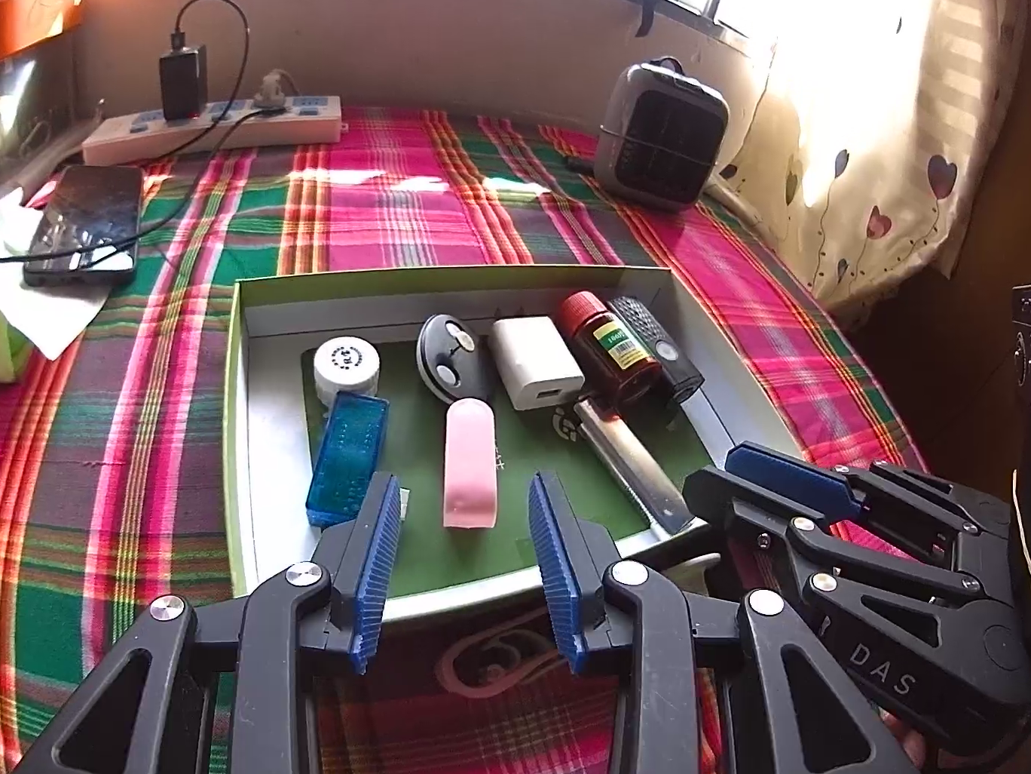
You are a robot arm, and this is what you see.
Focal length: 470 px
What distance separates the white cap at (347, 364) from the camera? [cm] About 18.1cm.
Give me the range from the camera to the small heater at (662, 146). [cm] Somewhere near 35.6cm.
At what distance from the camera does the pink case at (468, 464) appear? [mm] Its depth is about 156mm.
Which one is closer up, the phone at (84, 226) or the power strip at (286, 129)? Closer: the phone
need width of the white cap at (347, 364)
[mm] roughly 28mm
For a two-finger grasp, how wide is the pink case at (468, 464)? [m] 0.018m or so.
